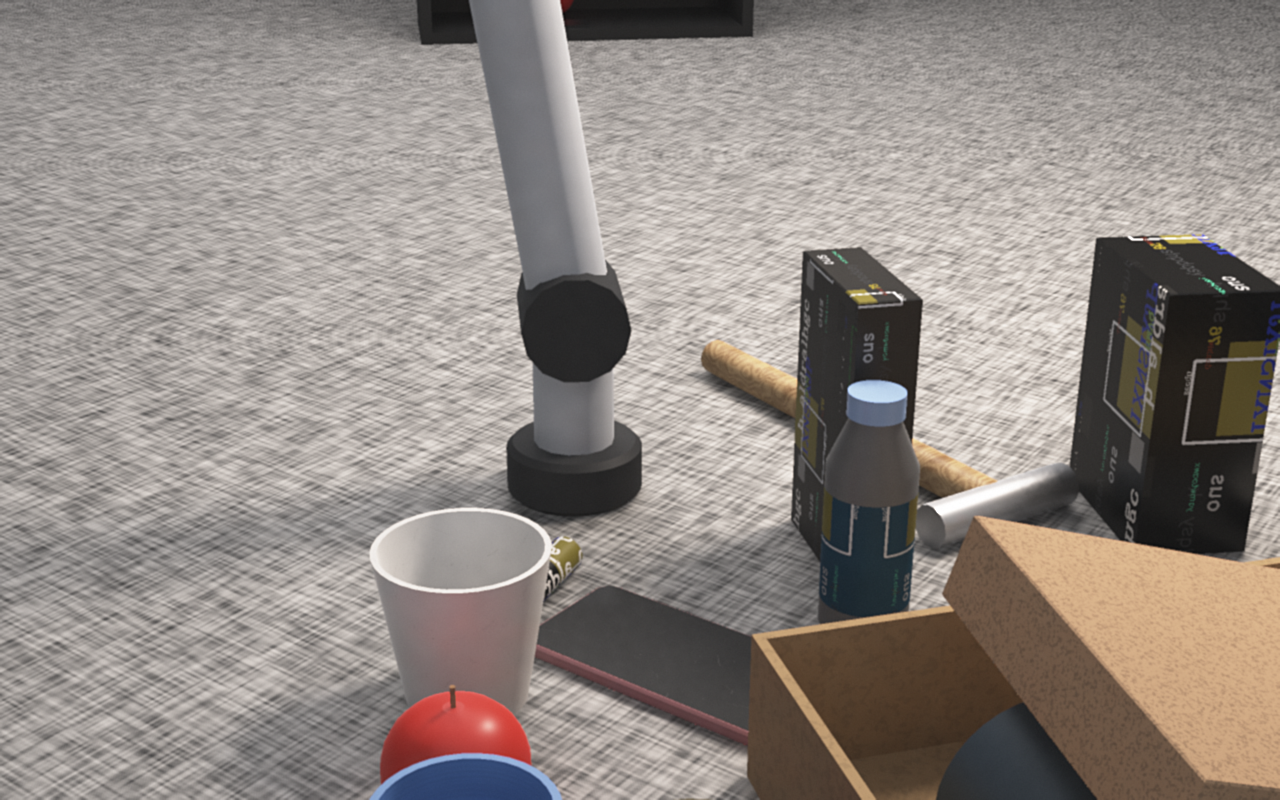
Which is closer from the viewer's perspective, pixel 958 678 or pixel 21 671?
pixel 958 678

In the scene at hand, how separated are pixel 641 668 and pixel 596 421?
0.211 metres

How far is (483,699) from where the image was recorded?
0.691m

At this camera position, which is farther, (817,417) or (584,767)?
(817,417)

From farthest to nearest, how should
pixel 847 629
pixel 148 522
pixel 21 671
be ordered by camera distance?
pixel 148 522 > pixel 21 671 > pixel 847 629

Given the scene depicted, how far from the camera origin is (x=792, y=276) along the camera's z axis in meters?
1.416

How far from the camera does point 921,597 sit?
89.0 cm

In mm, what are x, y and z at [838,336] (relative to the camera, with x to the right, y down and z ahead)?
(107, -34, 861)

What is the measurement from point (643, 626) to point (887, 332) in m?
0.200

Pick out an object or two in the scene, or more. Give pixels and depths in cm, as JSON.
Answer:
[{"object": "phone", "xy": [655, 657], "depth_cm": 81.5}, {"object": "bottle", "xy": [869, 509], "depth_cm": 81.6}]

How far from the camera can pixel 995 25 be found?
2.642 meters

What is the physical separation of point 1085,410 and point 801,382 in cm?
19.5

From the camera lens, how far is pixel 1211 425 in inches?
35.62

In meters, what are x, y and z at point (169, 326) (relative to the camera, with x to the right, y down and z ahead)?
(-0.379, -0.059, 1.291)

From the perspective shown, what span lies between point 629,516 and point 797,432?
11.7 centimetres

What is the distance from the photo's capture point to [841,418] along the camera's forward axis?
0.867 meters

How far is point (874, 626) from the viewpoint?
0.718 meters

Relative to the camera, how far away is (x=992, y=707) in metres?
0.755
